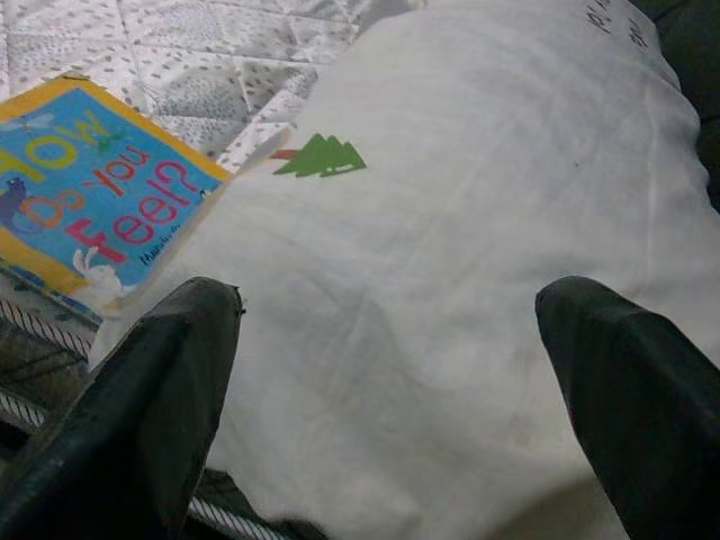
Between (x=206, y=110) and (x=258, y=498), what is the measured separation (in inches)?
13.94

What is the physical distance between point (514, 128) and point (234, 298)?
20.3 centimetres

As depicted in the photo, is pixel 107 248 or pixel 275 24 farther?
pixel 275 24

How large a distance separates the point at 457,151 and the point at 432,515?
0.569ft

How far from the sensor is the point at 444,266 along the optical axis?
0.208 meters

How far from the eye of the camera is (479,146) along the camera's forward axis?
0.790 ft

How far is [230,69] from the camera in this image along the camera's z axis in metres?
0.484

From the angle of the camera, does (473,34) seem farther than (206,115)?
No

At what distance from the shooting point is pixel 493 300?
19.9 cm

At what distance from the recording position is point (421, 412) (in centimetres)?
19.6

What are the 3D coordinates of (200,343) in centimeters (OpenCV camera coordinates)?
(-2.7, 1.3, 7.7)

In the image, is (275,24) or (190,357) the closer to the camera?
(190,357)

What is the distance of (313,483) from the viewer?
0.687ft

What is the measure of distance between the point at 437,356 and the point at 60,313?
24.4 cm

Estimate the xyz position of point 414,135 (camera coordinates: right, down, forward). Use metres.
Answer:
(0.029, -0.071, 0.250)

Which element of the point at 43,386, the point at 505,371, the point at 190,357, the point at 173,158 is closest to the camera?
the point at 190,357

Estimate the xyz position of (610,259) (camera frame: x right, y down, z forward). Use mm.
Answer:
(114, -3, 209)

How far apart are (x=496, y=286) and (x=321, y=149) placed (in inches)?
4.84

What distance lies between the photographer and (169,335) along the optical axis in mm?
70

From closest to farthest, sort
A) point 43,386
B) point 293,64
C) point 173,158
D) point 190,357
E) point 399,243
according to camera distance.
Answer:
point 190,357, point 399,243, point 43,386, point 173,158, point 293,64

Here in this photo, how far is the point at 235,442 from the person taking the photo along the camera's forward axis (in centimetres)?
22.5

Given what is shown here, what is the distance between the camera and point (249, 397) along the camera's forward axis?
221 mm

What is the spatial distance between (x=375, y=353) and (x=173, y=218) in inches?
8.78
